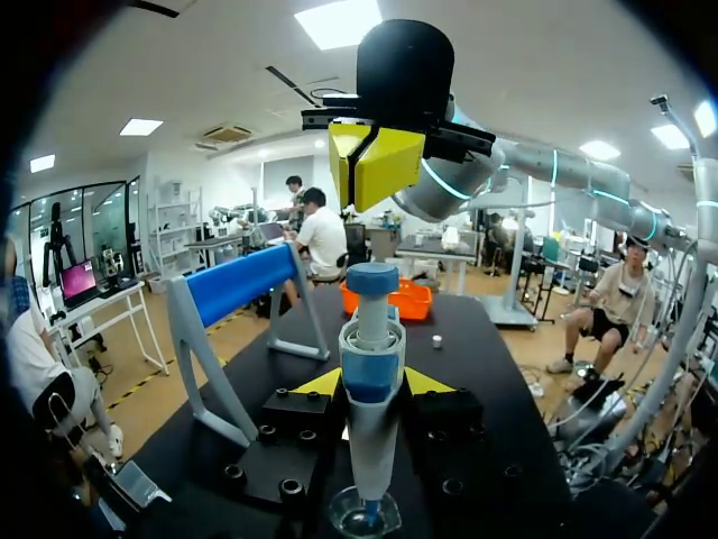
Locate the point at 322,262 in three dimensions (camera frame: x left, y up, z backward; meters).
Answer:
(0.450, 0.176, -2.179)

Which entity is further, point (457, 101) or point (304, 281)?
point (457, 101)

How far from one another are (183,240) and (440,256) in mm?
4574

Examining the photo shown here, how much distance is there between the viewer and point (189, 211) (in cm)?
362.7

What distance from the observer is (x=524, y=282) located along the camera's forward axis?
358.6cm

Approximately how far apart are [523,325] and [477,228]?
10.327 ft

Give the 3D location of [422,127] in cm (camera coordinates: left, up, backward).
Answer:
(-3.6, 10.7, -13.8)

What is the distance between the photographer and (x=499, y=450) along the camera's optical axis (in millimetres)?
271

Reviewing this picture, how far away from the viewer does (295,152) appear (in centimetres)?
479.6

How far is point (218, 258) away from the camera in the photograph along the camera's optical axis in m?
4.18

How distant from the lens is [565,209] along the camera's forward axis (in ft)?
14.14

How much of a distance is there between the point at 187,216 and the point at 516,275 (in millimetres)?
5592

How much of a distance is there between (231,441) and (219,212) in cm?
310.0

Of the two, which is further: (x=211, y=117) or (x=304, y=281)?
(x=211, y=117)

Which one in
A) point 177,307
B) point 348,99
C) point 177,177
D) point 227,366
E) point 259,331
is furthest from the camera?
point 177,177

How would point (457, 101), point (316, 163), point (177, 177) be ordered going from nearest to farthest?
point (457, 101) < point (177, 177) < point (316, 163)

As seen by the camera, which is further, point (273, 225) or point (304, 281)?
point (273, 225)

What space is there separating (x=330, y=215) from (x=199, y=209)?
3.81m

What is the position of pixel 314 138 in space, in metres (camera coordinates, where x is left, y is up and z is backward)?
(1.078, 2.722, -3.880)

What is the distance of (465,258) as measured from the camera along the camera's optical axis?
190.0cm

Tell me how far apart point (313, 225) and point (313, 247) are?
212 mm

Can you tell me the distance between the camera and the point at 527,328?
7.128 ft

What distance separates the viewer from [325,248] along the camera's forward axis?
2.15 m
